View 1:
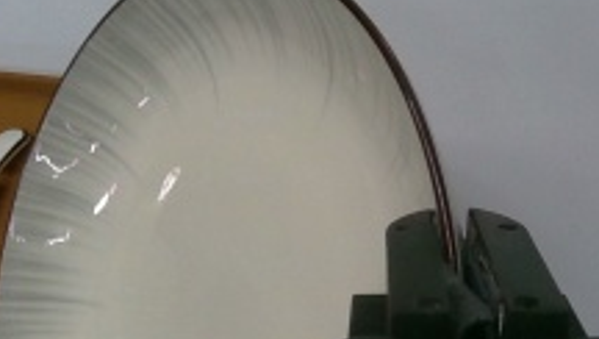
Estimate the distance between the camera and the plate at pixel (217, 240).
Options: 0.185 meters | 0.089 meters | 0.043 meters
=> 0.185 meters
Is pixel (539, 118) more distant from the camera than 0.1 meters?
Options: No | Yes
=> Yes
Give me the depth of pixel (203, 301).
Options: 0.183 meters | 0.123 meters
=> 0.183 meters
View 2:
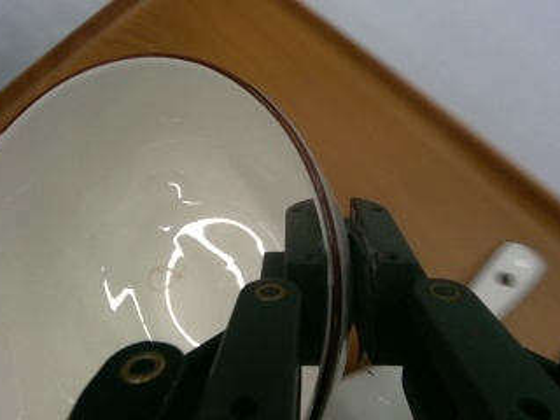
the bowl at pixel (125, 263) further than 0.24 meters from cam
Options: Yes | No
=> No
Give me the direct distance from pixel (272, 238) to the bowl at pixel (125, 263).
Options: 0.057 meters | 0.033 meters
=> 0.057 meters
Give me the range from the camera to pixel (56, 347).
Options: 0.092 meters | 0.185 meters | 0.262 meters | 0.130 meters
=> 0.130 meters
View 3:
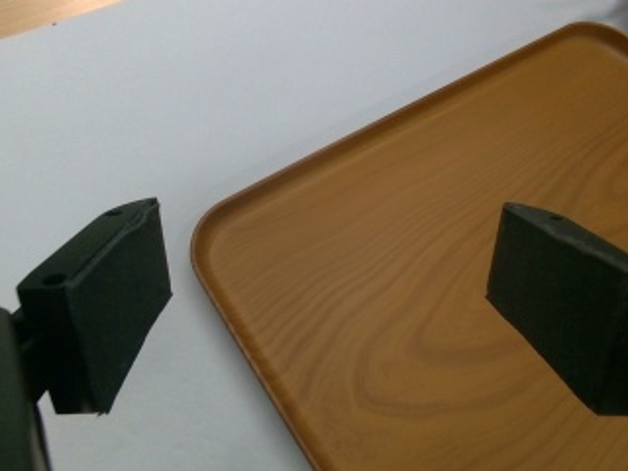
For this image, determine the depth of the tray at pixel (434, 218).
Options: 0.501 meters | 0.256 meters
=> 0.256 meters
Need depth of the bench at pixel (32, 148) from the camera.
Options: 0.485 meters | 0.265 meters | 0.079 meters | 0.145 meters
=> 0.265 meters
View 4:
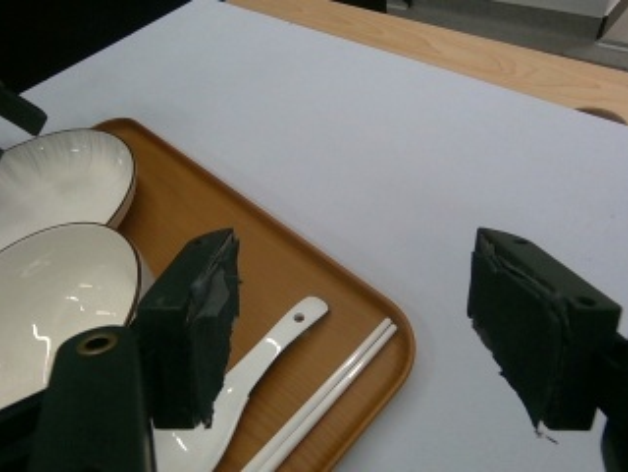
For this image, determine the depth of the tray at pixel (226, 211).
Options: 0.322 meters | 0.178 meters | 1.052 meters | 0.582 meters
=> 0.322 meters
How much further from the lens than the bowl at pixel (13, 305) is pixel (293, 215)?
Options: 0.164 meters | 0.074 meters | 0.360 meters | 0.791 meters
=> 0.074 meters
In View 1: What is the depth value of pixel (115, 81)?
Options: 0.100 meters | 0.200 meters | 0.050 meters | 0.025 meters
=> 0.200 meters
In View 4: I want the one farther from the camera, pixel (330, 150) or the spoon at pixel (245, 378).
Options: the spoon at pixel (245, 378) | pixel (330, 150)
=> pixel (330, 150)
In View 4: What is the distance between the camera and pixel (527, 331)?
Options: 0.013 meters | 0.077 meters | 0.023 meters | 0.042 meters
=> 0.077 meters
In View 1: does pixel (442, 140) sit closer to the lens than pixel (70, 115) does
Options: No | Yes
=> Yes
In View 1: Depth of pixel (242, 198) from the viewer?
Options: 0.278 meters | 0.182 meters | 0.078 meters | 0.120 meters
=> 0.182 meters
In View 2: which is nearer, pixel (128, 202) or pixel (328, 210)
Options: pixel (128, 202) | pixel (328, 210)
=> pixel (328, 210)
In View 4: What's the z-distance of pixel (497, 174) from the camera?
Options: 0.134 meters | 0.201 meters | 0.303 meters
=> 0.303 meters
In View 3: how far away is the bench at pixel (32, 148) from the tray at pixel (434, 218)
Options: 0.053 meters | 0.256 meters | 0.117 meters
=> 0.256 meters
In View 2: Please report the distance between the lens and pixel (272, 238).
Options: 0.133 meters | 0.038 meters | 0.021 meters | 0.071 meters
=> 0.133 meters
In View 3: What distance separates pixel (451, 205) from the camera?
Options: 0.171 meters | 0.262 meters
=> 0.262 meters
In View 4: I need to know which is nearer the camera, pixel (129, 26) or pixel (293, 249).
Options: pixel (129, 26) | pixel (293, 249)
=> pixel (293, 249)
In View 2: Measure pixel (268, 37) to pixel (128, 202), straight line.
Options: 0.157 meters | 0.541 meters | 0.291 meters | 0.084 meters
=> 0.157 meters
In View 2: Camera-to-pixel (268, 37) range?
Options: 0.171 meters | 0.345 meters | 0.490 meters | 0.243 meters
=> 0.243 meters
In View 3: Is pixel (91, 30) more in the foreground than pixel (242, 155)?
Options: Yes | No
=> No
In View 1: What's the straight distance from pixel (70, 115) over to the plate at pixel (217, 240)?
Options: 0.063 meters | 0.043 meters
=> 0.063 meters
